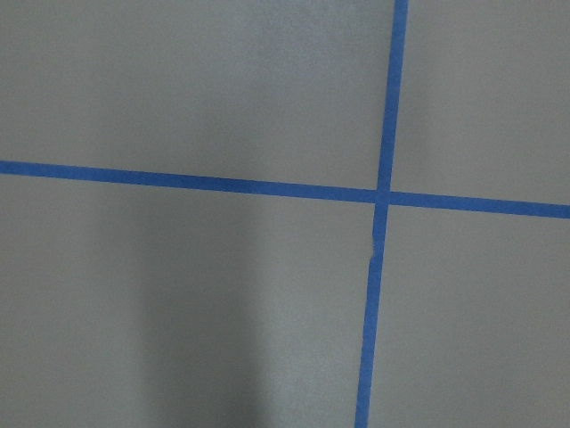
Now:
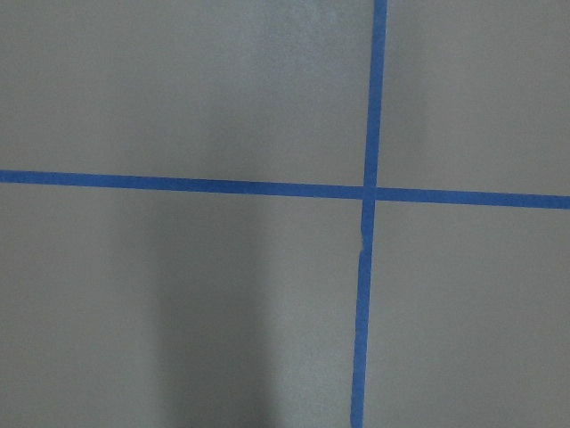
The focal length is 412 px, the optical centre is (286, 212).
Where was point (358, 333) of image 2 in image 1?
[365, 340]
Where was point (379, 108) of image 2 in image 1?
[396, 108]
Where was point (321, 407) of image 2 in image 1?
[324, 414]
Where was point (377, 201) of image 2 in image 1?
[390, 206]
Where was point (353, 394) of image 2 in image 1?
[358, 402]
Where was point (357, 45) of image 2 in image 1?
[376, 41]
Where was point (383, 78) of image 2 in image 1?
[401, 76]
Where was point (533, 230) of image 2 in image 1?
[548, 240]
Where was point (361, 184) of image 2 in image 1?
[374, 187]
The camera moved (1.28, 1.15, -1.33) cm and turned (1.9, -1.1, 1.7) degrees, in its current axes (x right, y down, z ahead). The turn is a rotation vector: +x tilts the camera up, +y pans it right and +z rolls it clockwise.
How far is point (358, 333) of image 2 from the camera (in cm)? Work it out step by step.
Same point in image 1: (365, 340)
Lens distortion: small
Without the rotation = (365, 340) rotated by (-1.9, 1.1, -1.7) degrees = (378, 353)
Shift in x = 378 - 358 = 20 px
Pixels from centre = 378 - 286 = 92 px
Depth = (focal length · move right - pixels from centre · move ahead) / shift = (412 · 1.28 - 92 · (-1.33)) / 20 = (527.36 - (-122.36)) / 20 = 649.72 / 20 = 32.5 cm
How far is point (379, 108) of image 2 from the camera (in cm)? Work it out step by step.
Same point in image 1: (396, 108)
Lens distortion: small
Without the rotation = (396, 108) rotated by (-1.9, 1.1, -1.7) degrees = (401, 119)
Shift in x = 401 - 379 = 22 px
Pixels from centre = 401 - 286 = 115 px
Depth = (focal length · move right - pixels from centre · move ahead) / shift = (412 · 1.28 - 115 · (-1.33)) / 22 = (527.36 - (-152.95)) / 22 = 680.31 / 22 = 30.9 cm
